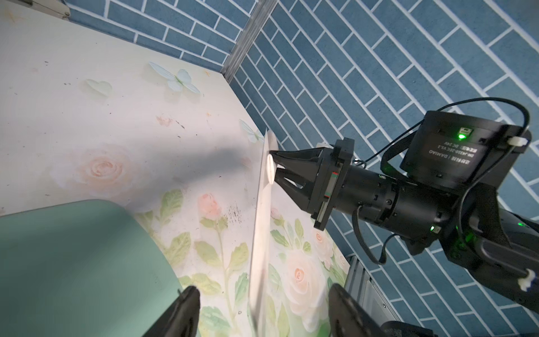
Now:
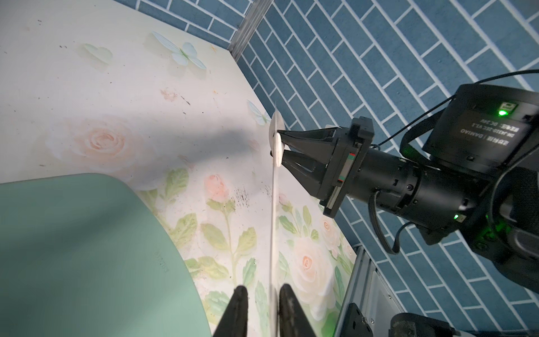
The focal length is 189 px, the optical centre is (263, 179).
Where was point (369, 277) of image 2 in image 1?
[363, 286]
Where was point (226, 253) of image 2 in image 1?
[218, 269]
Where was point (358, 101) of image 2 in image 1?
[343, 118]
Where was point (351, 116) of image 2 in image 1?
[338, 132]
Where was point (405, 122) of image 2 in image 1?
[387, 137]
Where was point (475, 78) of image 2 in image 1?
[446, 97]
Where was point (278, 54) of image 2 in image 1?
[268, 76]
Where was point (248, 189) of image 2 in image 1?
[240, 206]
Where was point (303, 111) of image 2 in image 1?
[293, 127]
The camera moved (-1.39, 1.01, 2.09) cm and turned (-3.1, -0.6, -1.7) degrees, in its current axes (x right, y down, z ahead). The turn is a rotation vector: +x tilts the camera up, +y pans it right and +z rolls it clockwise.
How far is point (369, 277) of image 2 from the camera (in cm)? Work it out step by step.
Same point in image 1: (363, 286)
Lens distortion: small, but non-square pixels can throw off triangulation
Depth by eye ≈ 50.2 cm
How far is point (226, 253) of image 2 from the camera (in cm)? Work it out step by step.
Same point in image 1: (218, 269)
Lens distortion: small, but non-square pixels can throw off triangulation
Depth by eye ≈ 26.4 cm
